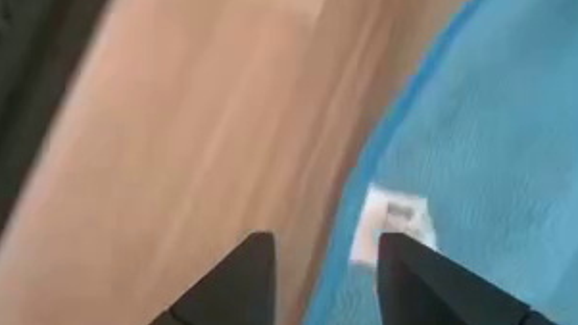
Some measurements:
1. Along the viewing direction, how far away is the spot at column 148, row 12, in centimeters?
About 16.7 cm.
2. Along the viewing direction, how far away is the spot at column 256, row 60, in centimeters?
About 16.9 cm.
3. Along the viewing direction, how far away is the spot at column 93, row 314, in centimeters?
About 15.2 cm.
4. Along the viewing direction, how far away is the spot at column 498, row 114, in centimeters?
About 17.4 cm.
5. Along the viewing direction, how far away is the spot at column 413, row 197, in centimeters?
About 16.8 cm.
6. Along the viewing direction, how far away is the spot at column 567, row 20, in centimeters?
About 18.2 cm.
